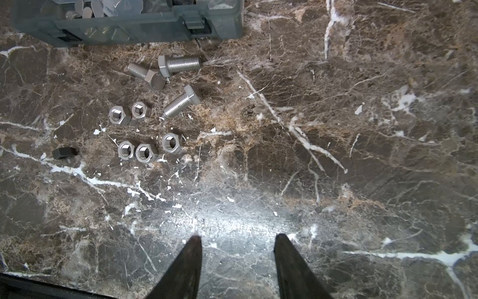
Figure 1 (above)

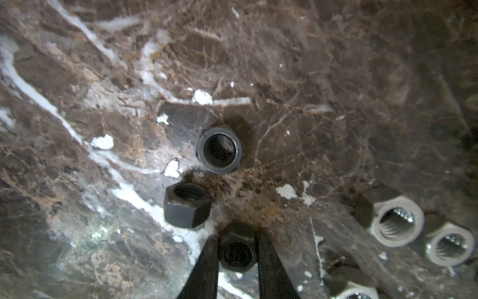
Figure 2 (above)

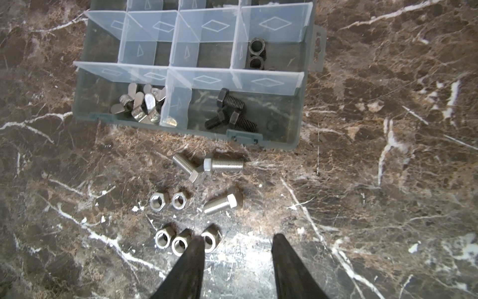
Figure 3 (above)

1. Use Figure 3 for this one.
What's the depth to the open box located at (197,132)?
About 185 millimeters.
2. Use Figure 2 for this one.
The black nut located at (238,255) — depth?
93 millimeters or so.
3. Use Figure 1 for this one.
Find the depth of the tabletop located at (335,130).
The depth is 197 millimeters.
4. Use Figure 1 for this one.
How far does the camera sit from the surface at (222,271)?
Close to 215 millimeters.
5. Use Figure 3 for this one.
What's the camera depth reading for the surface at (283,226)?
208 millimeters from the camera.
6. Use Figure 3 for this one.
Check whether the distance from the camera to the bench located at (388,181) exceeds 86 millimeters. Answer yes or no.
yes
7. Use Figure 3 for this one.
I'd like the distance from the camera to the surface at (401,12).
194 millimeters.
